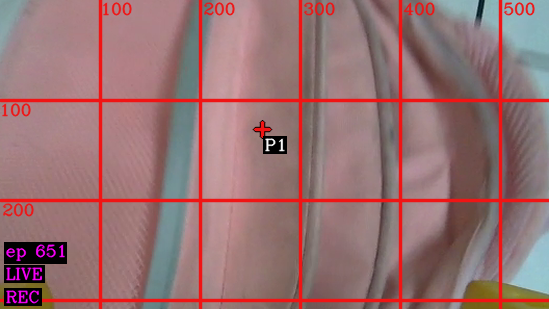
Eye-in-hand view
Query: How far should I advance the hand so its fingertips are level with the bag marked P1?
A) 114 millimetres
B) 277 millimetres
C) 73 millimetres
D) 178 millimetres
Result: C) 73 millimetres
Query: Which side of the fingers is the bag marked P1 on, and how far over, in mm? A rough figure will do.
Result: 3 millimetres right.
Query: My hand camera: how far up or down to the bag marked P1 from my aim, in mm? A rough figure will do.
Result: 11 millimetres up.
